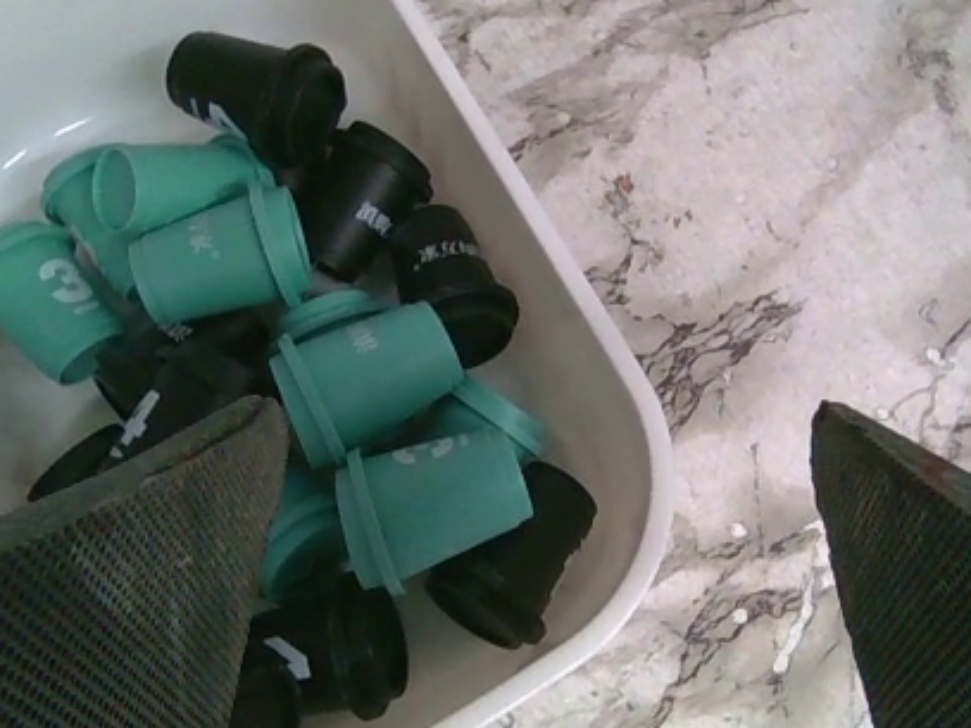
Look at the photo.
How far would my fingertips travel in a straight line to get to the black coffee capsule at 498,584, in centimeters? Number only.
9.1
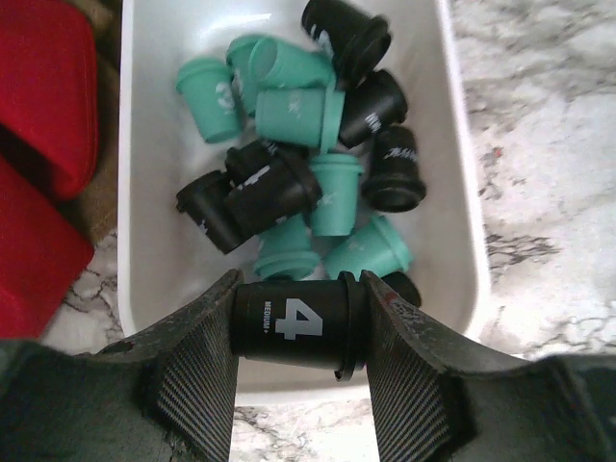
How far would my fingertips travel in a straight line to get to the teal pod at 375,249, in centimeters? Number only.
6.5
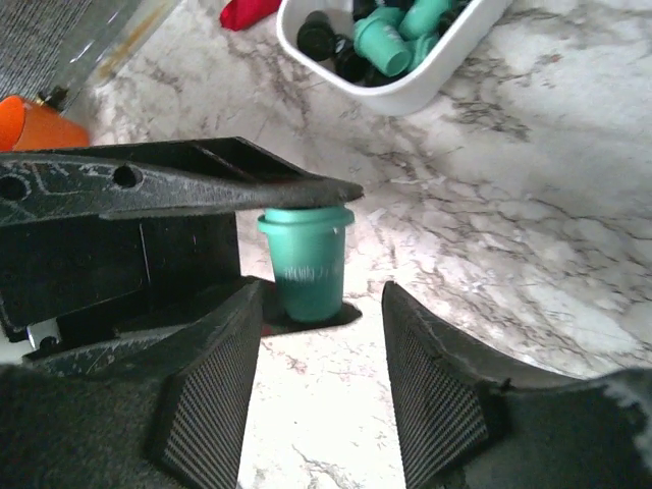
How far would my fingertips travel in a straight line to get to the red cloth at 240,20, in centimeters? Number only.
40.2
